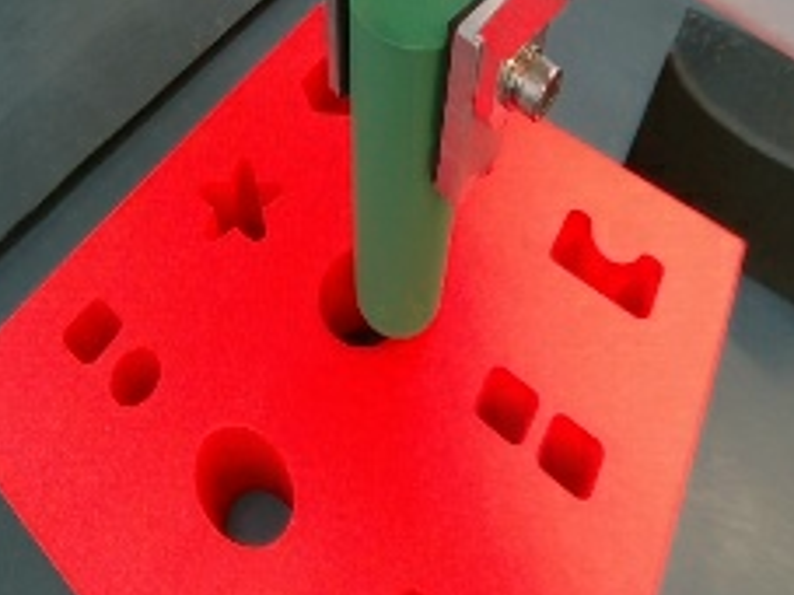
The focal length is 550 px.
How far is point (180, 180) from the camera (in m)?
0.24
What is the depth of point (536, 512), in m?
0.18
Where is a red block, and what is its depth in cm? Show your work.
Location: (505, 484)
Edges: (68, 260), (667, 555)
Apparent size = sqrt((667 - 68)^2 + (555 - 260)^2) = 668 px
Real size ≈ 23.4 cm
Distance from the camera = focal length * real size / apparent size = 550 * 23.4 / 668 = 19.3 cm
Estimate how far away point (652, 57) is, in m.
0.37
